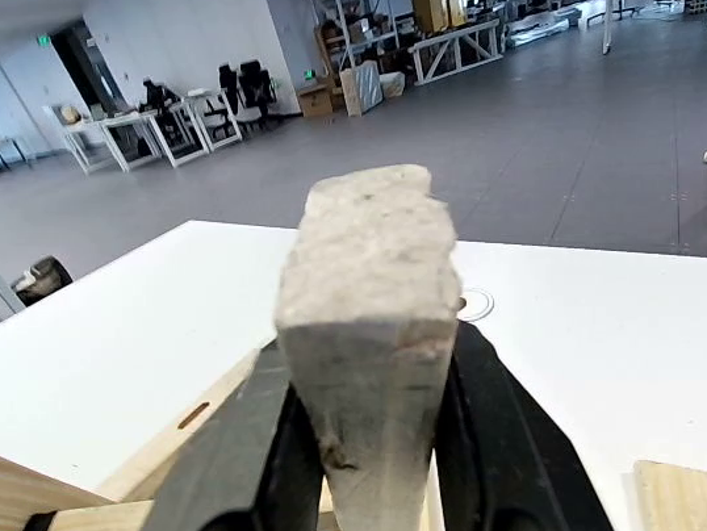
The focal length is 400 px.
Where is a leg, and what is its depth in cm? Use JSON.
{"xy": [372, 312], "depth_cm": 5.7}
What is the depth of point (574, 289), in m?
0.350
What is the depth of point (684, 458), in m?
0.222
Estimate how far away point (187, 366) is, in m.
0.415
